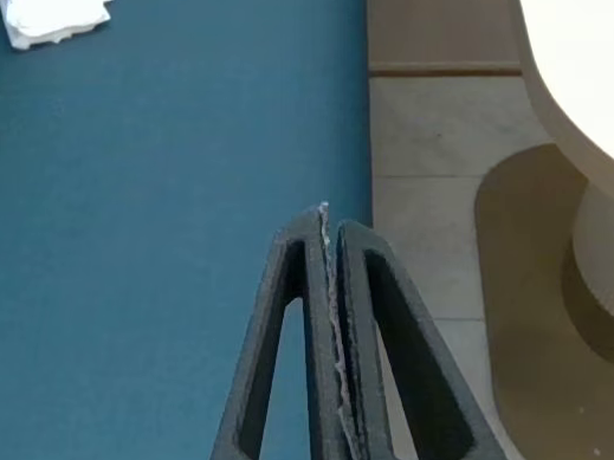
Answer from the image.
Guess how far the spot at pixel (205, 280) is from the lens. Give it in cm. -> That's 71.6 cm.
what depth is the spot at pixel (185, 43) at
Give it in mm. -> 1004 mm, roughly.
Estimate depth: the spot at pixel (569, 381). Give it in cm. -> Maybe 110.6 cm.
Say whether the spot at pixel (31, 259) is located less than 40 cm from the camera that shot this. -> No.
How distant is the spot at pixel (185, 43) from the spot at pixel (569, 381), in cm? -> ~70.8 cm
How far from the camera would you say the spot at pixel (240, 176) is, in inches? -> 32.1 in, roughly.
